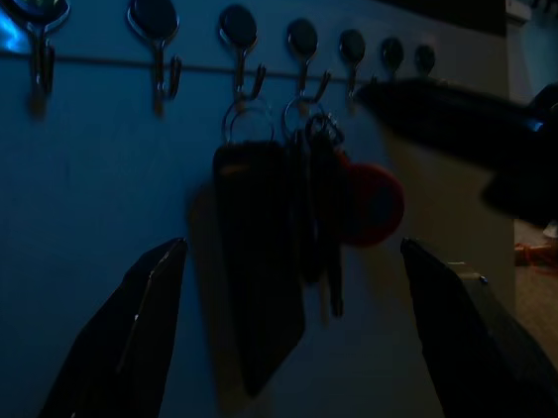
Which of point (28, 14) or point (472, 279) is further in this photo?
point (28, 14)

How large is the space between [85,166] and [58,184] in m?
0.01

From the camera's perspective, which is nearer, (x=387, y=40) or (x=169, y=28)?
(x=169, y=28)

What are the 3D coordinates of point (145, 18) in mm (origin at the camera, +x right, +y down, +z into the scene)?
(-49, -70, 142)

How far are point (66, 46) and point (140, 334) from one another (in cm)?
10.0

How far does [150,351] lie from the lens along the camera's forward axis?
8.0 centimetres

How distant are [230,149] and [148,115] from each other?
33 millimetres

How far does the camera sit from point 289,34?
200 millimetres

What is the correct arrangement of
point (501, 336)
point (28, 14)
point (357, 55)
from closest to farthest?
point (501, 336)
point (28, 14)
point (357, 55)

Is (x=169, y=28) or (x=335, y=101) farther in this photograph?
(x=335, y=101)

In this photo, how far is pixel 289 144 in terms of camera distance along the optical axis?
7.70 inches

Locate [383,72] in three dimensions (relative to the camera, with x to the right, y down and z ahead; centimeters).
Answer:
(6.8, -9.0, 26.2)

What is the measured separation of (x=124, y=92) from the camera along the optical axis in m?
0.14

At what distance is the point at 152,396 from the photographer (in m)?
0.08

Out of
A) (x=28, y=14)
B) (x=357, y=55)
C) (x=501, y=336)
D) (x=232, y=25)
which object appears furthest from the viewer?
(x=357, y=55)

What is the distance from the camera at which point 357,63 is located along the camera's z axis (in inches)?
9.50

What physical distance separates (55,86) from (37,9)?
0.02m

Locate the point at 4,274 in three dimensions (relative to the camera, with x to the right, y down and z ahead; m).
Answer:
(-0.082, 0.020, 0.116)

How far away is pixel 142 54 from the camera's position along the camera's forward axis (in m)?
0.14

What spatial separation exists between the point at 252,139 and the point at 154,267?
10.7cm

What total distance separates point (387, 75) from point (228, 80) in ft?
0.44

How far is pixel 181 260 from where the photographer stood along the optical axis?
105mm

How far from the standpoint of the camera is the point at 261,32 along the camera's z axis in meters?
0.19
